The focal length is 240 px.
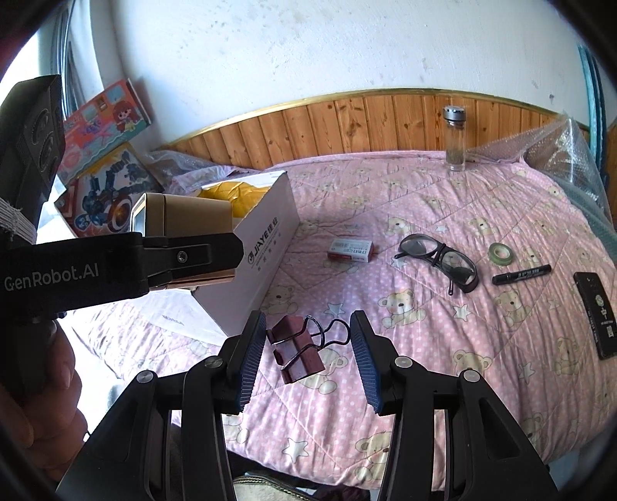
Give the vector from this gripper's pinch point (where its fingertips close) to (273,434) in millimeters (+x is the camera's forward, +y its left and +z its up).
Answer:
(72, 35, -157)

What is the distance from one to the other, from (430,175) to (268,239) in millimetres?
474

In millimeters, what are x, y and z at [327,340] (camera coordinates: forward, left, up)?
(283, -28, -106)

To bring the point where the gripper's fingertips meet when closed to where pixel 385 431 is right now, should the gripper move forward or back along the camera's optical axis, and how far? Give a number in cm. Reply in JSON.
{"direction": "forward", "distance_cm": 5.0}

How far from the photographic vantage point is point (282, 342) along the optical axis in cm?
11.6

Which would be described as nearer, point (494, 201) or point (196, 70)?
point (494, 201)

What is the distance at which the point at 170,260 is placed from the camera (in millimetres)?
81

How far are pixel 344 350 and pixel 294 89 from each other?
0.760m

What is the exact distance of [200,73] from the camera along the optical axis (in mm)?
640

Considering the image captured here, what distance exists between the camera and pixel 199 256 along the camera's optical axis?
98 millimetres

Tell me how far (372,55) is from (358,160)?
36.3cm

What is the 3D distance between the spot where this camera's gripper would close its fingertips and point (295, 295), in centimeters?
22.7

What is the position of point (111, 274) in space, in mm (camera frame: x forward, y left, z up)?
(46, 51, -5)

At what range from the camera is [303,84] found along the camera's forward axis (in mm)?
622

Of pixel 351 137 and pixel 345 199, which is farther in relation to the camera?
pixel 351 137

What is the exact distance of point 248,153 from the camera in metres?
0.845

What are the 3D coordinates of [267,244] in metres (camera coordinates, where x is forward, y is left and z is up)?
(0.368, 0.059, 0.016)

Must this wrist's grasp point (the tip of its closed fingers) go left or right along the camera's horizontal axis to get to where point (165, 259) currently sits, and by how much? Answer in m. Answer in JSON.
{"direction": "left", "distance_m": 0.052}

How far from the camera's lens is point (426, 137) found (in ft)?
2.034

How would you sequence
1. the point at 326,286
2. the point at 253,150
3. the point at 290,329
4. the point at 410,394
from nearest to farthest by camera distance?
the point at 410,394, the point at 290,329, the point at 326,286, the point at 253,150

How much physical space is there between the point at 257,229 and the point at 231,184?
0.211 m

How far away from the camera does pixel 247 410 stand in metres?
0.227

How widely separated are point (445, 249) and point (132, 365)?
1.808ft

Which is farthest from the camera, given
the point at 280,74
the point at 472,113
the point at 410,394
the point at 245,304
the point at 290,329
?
the point at 280,74

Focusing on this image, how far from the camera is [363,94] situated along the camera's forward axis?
1.944ft

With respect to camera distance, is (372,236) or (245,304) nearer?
(245,304)

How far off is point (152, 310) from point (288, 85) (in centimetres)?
74.3
